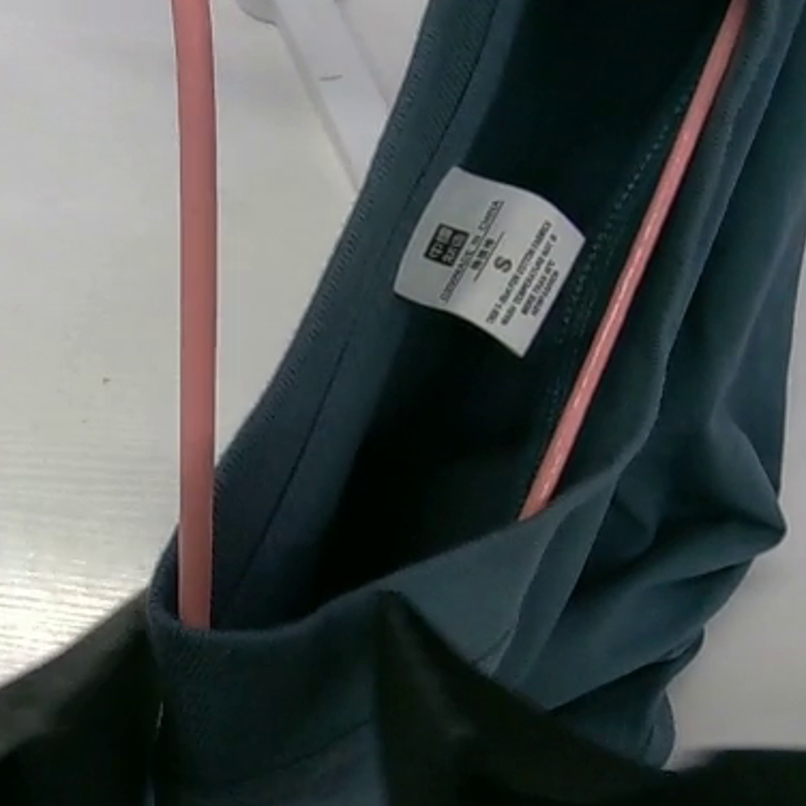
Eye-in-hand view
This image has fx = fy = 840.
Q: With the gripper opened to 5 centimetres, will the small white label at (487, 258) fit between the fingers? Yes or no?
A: yes
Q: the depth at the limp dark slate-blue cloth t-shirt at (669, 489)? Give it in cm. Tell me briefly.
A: The limp dark slate-blue cloth t-shirt at (669, 489) appears at a camera distance of 31.5 centimetres.
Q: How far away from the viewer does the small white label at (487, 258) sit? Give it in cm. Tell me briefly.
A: Along the camera's viewing axis, the small white label at (487, 258) is 15.6 centimetres out.
